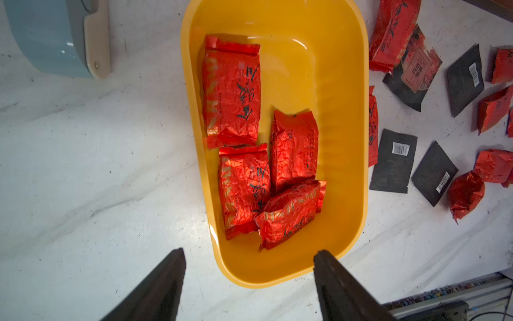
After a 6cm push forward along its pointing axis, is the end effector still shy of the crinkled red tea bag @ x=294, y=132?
yes
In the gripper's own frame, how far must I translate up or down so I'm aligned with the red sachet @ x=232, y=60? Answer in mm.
88mm up
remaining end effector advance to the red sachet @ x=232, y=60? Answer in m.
approx. 0.130m
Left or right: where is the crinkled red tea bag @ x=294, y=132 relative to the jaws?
right
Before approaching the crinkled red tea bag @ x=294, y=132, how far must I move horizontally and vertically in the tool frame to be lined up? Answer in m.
0.048m to the right, 0.021m up
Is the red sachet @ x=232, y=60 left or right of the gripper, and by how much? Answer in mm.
19mm to the left
